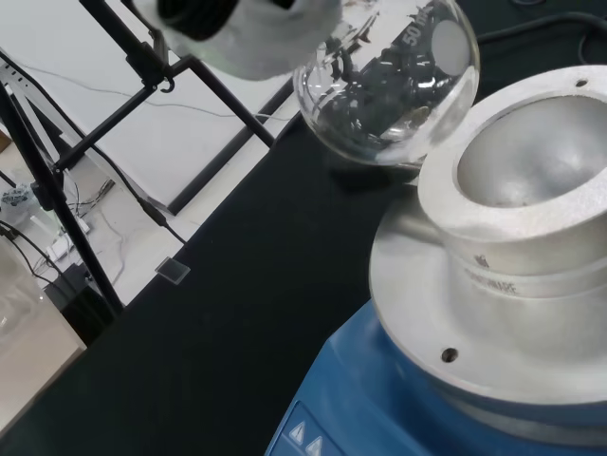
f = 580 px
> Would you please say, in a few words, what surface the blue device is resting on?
A black tabletop
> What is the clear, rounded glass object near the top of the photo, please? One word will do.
Flask
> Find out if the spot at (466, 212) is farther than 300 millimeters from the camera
no
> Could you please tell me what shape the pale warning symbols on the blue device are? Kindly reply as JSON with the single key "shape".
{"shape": "triangle"}
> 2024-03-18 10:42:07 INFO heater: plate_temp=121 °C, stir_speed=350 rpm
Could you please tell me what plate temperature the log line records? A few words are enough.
121 °C
